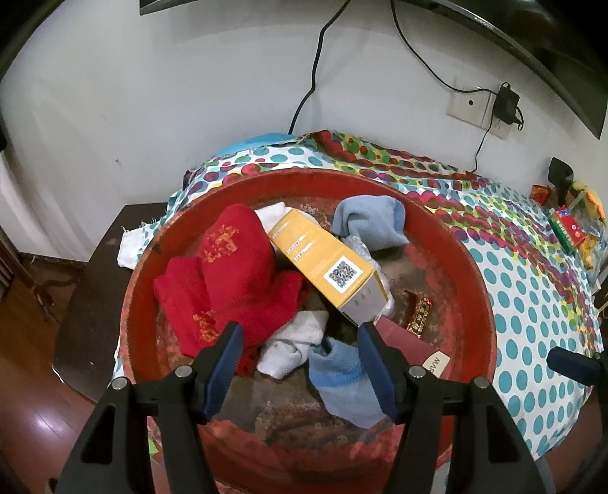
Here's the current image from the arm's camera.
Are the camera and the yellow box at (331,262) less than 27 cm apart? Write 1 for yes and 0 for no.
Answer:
1
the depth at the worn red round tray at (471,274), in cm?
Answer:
18.6
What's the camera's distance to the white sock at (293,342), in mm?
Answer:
148
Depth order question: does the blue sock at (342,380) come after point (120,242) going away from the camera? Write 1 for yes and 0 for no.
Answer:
0
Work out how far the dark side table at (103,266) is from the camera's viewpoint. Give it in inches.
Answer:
15.4
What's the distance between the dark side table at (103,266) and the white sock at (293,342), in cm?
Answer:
50.7
